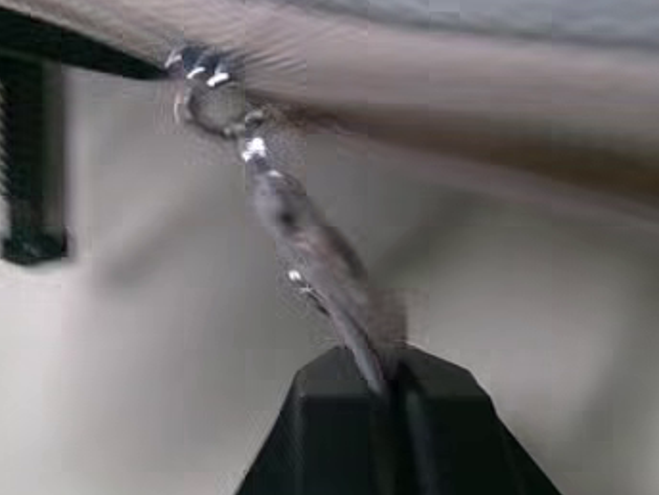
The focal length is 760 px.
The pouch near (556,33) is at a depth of 6.9 centimeters.
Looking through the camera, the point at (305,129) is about 7.8 centimeters away.
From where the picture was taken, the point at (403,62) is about 7.1 centimeters away.
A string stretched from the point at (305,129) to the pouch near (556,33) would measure 2.5 centimeters.
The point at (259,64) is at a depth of 7.6 centimeters.
